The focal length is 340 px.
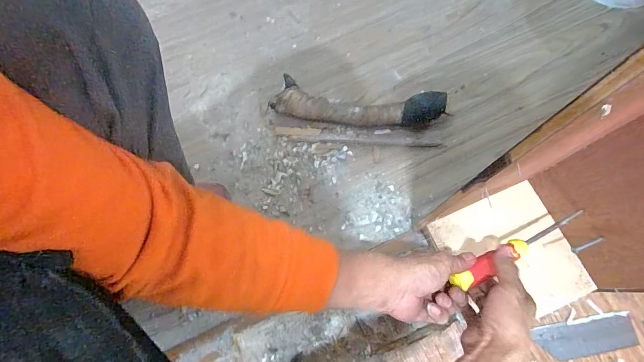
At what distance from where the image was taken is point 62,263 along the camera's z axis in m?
0.208

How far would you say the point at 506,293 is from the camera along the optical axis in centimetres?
36.3

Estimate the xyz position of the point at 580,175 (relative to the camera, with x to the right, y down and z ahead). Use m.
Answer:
(0.342, -0.007, 0.451)

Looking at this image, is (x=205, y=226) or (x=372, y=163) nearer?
(x=205, y=226)

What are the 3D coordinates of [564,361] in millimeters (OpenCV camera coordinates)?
(358, 266, 503)

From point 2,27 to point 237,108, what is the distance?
468mm

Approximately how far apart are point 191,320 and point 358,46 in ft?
1.924

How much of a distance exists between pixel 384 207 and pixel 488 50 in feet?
1.272

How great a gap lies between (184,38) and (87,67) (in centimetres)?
54.8

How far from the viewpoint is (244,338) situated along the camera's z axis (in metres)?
0.546

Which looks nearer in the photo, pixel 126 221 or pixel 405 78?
pixel 126 221

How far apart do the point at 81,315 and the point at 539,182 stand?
1.903 ft

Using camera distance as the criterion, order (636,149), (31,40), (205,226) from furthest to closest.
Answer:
(636,149), (205,226), (31,40)

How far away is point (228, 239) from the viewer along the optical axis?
0.935 feet

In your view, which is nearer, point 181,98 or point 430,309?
point 430,309

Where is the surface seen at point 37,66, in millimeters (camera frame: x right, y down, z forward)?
(-166, -67, 199)

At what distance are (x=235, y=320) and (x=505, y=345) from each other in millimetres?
380

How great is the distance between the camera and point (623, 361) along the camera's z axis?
0.497 metres

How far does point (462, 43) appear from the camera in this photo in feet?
2.244

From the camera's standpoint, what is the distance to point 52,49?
0.200 meters

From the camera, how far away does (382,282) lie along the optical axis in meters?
0.347

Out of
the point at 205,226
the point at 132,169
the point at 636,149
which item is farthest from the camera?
the point at 636,149

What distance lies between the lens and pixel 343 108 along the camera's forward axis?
0.609 meters
